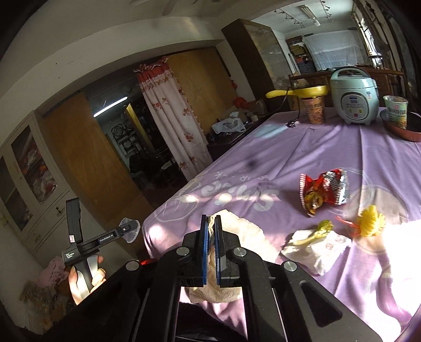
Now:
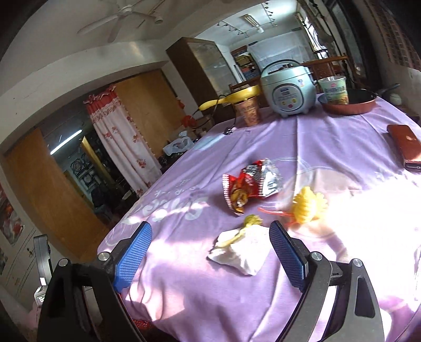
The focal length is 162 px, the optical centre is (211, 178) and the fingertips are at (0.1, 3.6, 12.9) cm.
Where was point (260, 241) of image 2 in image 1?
[334, 246]
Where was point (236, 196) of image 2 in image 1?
[311, 197]
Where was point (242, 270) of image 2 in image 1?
[313, 270]
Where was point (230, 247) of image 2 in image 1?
[310, 247]
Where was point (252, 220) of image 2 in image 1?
[327, 225]
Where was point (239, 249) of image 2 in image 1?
[319, 251]
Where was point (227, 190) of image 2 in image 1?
[303, 189]
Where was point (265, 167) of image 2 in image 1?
[343, 178]
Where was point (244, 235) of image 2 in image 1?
[321, 238]
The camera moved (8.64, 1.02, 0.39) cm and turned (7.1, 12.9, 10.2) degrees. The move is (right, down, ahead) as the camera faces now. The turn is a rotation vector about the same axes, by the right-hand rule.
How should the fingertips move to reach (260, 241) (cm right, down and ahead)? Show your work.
Same point in image 1: (334, 246)
Lens distortion: too large to triangulate
Depth ≈ 18.2 cm
Right of the camera ≈ 5.9 cm
Down from the camera ≈ 7.6 cm
From the fingertips = (right, down, depth) - fingertips = (5.9, 7.6, 18.2) - (0.1, 3.6, 12.9) = (5.8, 4.0, 5.3) cm
Would closing now pinch that exact spot? no
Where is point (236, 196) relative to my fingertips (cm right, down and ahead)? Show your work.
Same point in image 1: (311, 197)
Lens distortion: too large to triangulate
Depth ≈ 29.0 cm
Right of the camera ≈ 4.6 cm
Down from the camera ≈ 3.1 cm
From the fingertips = (right, down, depth) - fingertips = (4.6, 3.1, 29.0) - (0.1, 3.6, 12.9) = (4.5, -0.5, 16.1) cm
Would closing now pinch that exact spot? no
